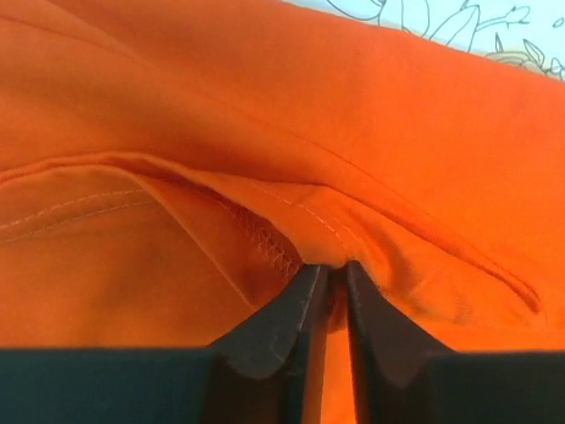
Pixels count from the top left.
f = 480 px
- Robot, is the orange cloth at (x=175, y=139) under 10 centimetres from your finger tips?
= yes
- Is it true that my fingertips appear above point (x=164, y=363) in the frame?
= yes
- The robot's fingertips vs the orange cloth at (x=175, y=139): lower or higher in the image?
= lower
